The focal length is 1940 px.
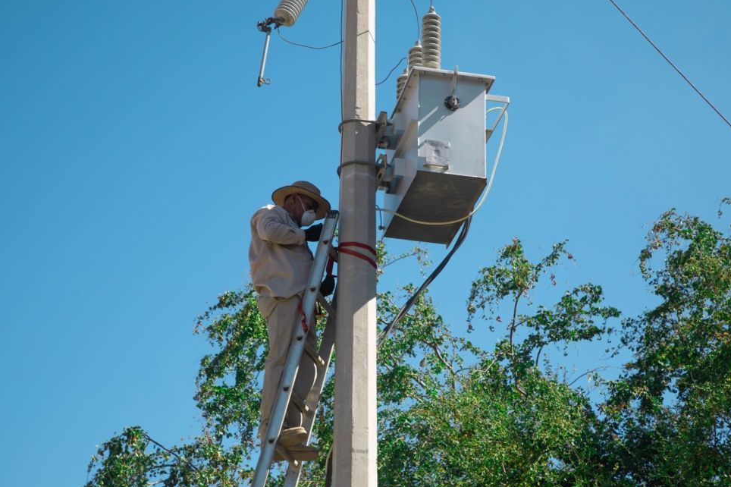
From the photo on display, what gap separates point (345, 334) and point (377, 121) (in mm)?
1552

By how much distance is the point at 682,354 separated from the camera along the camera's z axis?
25.2 m

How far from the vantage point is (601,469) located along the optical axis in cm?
2325

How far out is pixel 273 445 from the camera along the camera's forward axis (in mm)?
8752

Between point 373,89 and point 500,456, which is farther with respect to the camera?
point 500,456

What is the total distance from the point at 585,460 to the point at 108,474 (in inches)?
244

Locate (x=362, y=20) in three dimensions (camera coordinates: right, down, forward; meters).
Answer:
(-0.02, -1.16, 10.13)

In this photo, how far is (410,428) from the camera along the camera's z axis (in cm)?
2194

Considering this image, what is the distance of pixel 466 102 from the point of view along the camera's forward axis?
9.58m

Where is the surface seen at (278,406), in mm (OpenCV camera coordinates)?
(-402, 753, 8962)

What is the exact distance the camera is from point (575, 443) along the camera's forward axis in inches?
901

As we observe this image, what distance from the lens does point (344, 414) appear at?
27.3 feet

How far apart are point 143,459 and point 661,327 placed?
7.47 m

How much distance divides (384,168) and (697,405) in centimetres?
1273

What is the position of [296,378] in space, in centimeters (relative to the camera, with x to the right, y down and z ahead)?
(-35, 68, 967)

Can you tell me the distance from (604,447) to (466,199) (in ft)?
49.6

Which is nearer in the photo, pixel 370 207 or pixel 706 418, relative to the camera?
pixel 370 207

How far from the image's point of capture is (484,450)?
20.0 metres

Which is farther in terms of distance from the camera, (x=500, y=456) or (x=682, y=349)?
(x=682, y=349)

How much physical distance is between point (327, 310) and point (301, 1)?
3295mm

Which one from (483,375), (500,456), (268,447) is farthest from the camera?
(483,375)

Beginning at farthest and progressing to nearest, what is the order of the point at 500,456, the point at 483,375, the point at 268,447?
the point at 483,375 → the point at 500,456 → the point at 268,447

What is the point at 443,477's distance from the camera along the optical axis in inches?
821
